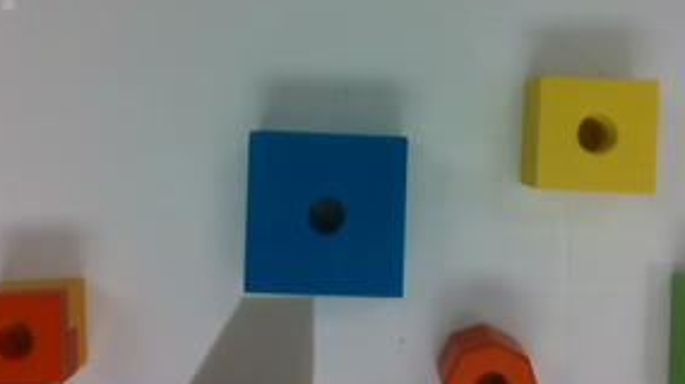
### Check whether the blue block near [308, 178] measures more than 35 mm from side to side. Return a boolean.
true

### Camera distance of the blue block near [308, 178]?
Its depth is about 31.9 cm.

